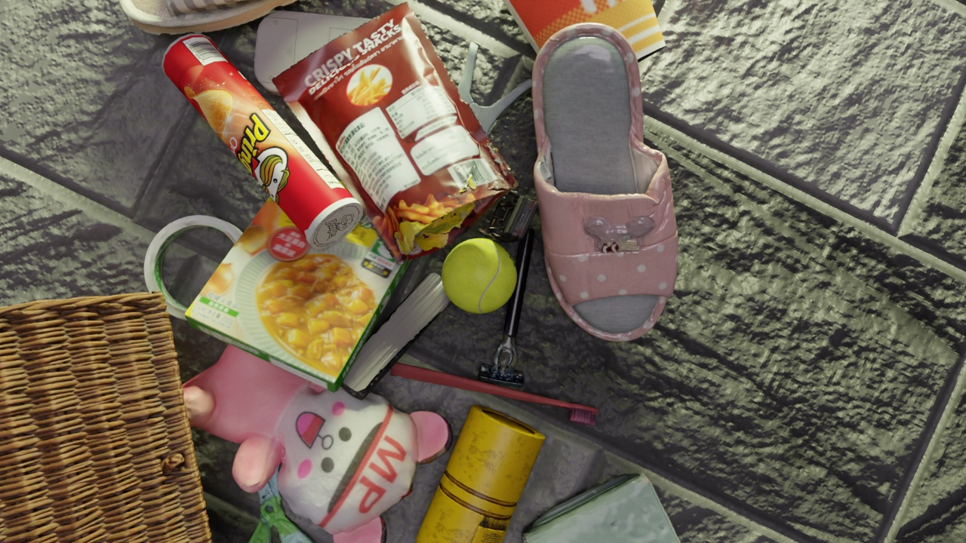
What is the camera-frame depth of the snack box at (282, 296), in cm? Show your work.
Edge pixels: (230, 249), (374, 326)
Real size across the view ≈ 13.6 cm
Size in pixels = √((374 − 230)² + (326 − 249)²) = 163 px
Focal length ≈ 690 px
Distance = focal length × real size / size in pixels = 690 × 13.6 / 163 = 57.6 cm
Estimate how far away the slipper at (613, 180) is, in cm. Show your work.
Edge pixels: (583, 22), (626, 341)
Real size across the view ≈ 26.5 cm
Size in pixels = √((626 − 583)² + (341 − 22)²) = 322 px
Distance = focal length × real size / size in pixels = 690 × 26.5 / 322 = 56.8 cm
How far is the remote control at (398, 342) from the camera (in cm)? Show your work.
Edge pixels: (442, 283), (346, 390)
Real size across the view ≈ 12.3 cm
Size in pixels = √((442 − 346)² + (390 − 283)²) = 144 px
Distance = focal length × real size / size in pixels = 690 × 12.3 / 144 = 58.9 cm
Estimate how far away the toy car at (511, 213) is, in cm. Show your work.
Edge pixels: (517, 192), (498, 241)
Real size across the view ≈ 4.5 cm
Size in pixels = √((517 − 498)² + (241 − 192)²) = 53 px
Distance = focal length × real size / size in pixels = 690 × 4.5 / 53 = 58.6 cm
